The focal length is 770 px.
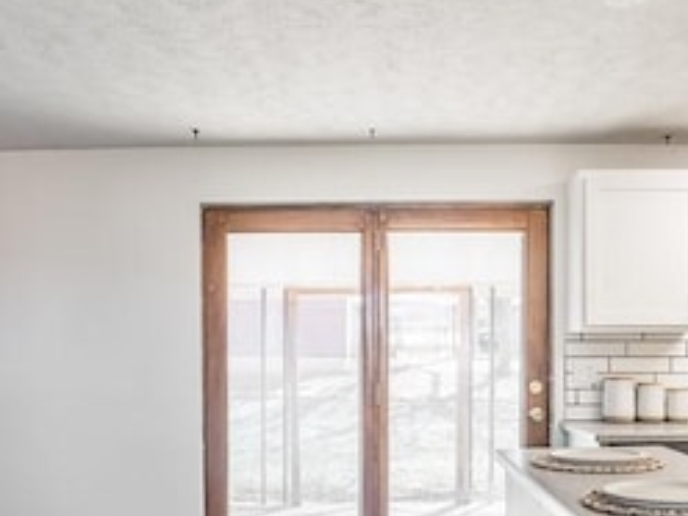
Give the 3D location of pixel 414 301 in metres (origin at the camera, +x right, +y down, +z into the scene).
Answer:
(0.38, 0.25, 4.14)

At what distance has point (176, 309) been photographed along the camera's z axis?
4.10m

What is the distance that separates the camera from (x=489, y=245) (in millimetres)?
4173

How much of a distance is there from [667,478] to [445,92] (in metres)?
2.01

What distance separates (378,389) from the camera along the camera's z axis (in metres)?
4.07

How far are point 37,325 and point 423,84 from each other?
94.8 inches

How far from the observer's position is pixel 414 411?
13.4 feet

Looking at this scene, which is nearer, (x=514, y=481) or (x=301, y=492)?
(x=514, y=481)

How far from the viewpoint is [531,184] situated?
4.14 meters

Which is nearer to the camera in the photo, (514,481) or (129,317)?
(514,481)

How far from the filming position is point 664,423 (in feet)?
12.3

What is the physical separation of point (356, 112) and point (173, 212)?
1176mm

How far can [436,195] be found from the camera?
4.14 meters

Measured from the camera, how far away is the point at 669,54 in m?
3.03

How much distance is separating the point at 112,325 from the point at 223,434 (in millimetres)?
834

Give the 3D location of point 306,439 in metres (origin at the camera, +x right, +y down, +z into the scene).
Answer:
(-0.20, 1.00, 4.07)

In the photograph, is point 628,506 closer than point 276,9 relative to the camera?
Yes

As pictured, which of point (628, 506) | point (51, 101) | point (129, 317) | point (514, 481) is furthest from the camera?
point (129, 317)

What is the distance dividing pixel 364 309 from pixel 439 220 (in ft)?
2.02

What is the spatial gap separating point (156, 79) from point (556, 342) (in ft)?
7.75

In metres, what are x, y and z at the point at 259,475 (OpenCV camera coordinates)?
(-0.46, 1.20, 4.06)

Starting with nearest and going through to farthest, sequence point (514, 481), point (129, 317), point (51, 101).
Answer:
point (514, 481)
point (51, 101)
point (129, 317)

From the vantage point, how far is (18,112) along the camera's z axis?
361 centimetres
